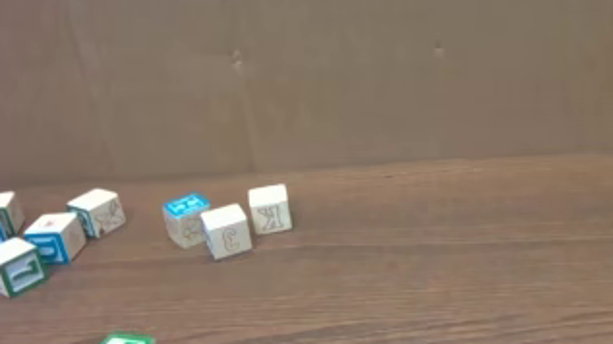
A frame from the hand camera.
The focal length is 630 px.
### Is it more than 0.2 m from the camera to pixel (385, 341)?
yep

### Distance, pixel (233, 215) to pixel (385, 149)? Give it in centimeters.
In the real scene, pixel (233, 215) and pixel (385, 149) are separated by 18.9 cm, point to point.

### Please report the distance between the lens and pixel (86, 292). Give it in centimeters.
In camera coordinates, pixel (86, 292) has a depth of 49.8 cm.

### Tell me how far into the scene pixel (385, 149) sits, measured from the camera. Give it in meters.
From where the picture was taken, pixel (385, 149) is about 0.626 m away.

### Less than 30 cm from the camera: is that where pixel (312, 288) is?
nope

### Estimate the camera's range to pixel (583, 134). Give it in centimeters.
From where the picture was taken, pixel (583, 134) is about 58.2 cm away.

